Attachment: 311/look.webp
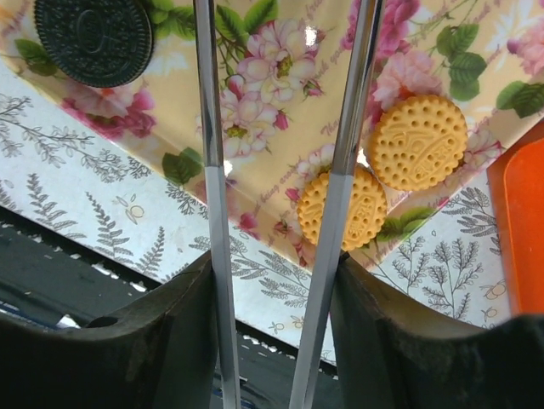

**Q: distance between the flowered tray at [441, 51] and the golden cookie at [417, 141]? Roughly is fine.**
4 cm

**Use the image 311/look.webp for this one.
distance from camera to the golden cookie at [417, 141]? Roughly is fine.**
18 cm

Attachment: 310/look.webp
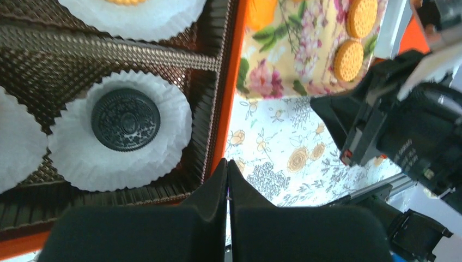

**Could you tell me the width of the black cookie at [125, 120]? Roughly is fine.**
4 cm

